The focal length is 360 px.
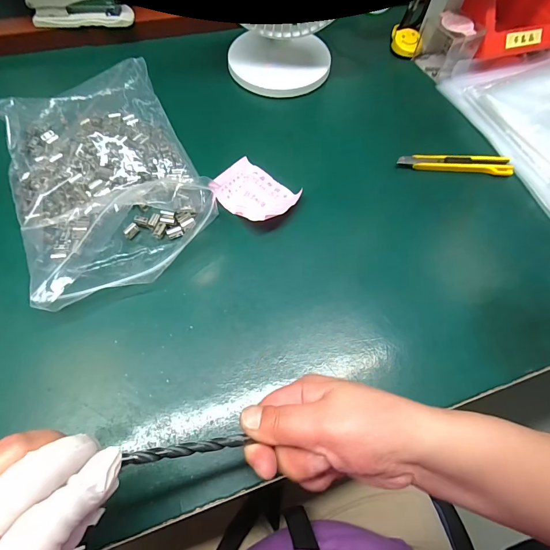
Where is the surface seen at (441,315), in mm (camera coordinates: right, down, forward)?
(152, 37, 325)

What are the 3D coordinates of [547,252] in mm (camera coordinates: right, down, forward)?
(277, -23, 361)

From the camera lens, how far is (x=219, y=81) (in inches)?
18.30

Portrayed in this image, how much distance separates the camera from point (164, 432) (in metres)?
0.27

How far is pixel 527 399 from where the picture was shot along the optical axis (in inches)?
62.37

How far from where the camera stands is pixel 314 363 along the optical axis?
0.30 m

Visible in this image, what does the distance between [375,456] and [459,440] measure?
0.05 m

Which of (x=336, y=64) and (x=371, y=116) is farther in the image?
(x=336, y=64)

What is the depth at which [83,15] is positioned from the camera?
471mm

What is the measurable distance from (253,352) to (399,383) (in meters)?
0.12

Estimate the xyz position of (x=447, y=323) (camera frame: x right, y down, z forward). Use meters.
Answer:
(0.157, 0.044, 0.322)

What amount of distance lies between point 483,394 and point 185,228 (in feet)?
1.00

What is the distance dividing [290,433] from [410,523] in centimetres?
37.8

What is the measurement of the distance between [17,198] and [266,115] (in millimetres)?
290

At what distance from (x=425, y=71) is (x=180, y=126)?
34.7 cm

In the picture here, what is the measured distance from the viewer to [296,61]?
0.47 m

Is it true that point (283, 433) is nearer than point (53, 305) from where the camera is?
Yes

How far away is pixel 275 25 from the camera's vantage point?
1.340 feet

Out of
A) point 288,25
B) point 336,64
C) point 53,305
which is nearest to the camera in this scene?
point 53,305

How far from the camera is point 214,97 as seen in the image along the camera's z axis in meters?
0.45

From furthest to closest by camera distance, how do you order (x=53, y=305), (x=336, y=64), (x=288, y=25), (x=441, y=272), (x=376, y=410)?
(x=336, y=64) > (x=288, y=25) > (x=441, y=272) > (x=53, y=305) > (x=376, y=410)

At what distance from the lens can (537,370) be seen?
305 mm

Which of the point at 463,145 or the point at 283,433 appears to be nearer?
the point at 283,433
